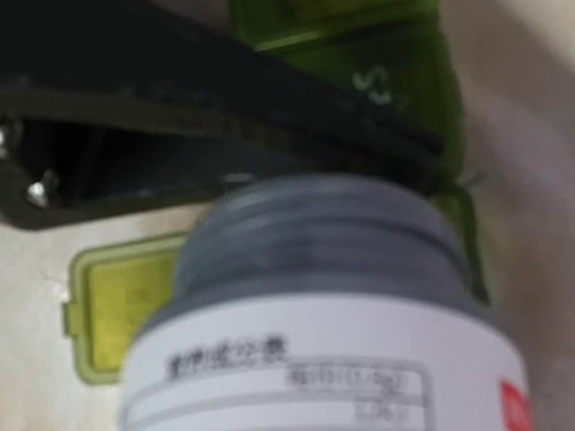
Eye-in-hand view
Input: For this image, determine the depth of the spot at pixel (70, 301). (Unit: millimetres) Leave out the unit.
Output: 147
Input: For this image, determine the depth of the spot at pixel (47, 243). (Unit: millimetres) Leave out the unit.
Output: 182
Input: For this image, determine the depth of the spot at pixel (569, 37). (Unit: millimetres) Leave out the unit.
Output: 143
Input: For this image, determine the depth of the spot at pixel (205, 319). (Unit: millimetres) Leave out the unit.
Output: 80
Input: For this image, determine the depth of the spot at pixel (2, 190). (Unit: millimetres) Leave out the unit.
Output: 120
